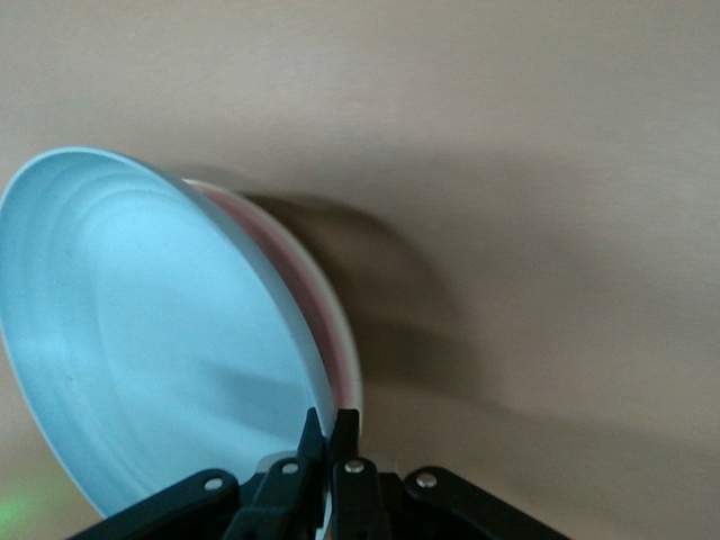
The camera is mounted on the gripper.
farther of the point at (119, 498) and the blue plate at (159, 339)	point at (119, 498)
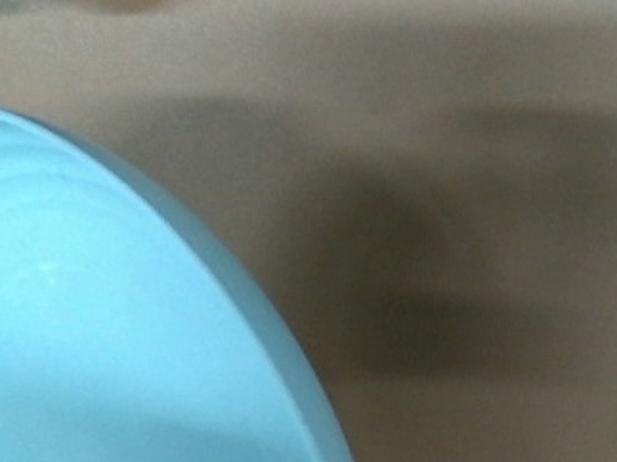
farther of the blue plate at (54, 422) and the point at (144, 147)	point at (144, 147)
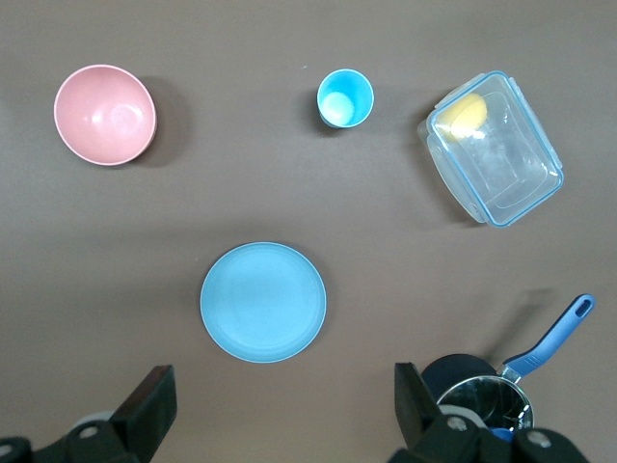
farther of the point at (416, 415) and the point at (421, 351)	point at (421, 351)
